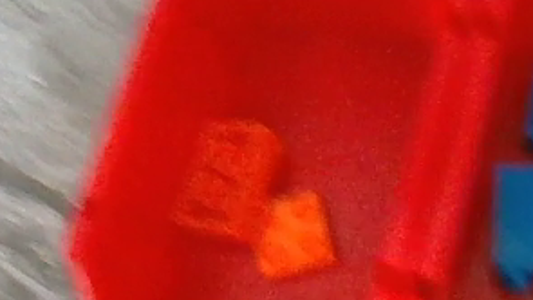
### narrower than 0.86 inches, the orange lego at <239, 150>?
No

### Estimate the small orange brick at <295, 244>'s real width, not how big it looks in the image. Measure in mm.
32

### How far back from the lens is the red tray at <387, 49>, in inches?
12.5

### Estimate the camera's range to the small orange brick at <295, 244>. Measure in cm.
29.8

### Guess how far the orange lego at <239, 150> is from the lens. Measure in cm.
30.0

